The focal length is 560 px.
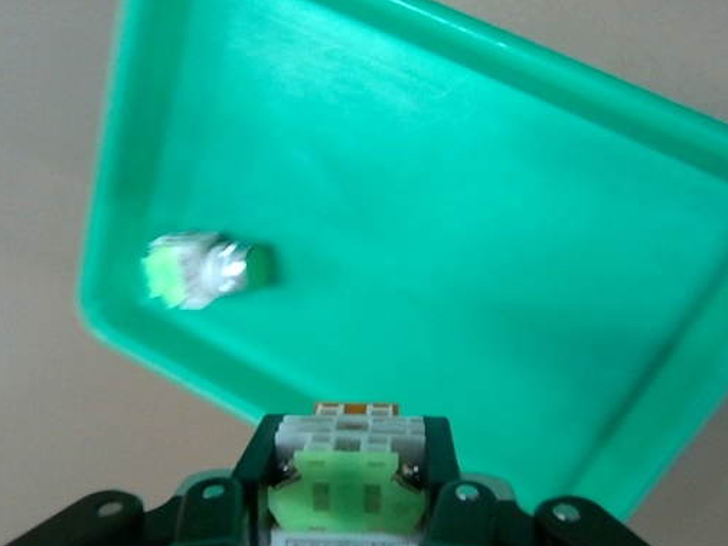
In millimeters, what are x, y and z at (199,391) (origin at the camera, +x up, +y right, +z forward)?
(-72, -100, 347)

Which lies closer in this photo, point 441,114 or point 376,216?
point 441,114

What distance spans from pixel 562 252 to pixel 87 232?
0.268m

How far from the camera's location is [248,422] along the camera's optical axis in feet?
1.237

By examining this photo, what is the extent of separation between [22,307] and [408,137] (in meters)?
0.304

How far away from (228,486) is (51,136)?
30.4cm

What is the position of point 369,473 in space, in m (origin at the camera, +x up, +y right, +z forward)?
(-0.047, 0.001, 0.132)

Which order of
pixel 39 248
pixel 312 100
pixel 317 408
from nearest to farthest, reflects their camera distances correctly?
pixel 317 408 → pixel 312 100 → pixel 39 248

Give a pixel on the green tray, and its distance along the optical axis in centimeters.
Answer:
(529, 238), 27.7 centimeters

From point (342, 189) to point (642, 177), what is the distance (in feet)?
0.486

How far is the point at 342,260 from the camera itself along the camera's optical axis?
31.4 centimetres

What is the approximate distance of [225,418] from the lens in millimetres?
382

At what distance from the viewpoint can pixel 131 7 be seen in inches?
10.74

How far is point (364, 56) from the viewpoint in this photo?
0.890 feet

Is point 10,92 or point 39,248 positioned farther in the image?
point 39,248

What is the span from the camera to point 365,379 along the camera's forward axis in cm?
33.7

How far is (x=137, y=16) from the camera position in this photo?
0.275 m

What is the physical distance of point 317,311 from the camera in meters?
0.330
